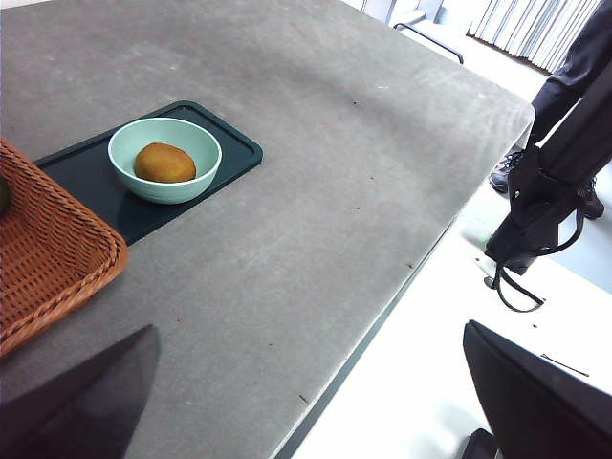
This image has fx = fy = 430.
Query: Can you tell how far the point at column 548, row 282 is from the camera?
Result: 22.2in
Query: Can you tell how far the point at column 461, row 440 is from the camera?
Result: 15.8in
Query: Can you tell how far the point at column 400, row 366 is from the camera?
Result: 17.3in
Query: Can you tell how far the point at column 551, row 207 is from the camera?
Result: 19.0in
Query: Can you tell how far the point at column 274, row 42 is from the camera?
Result: 33.7in
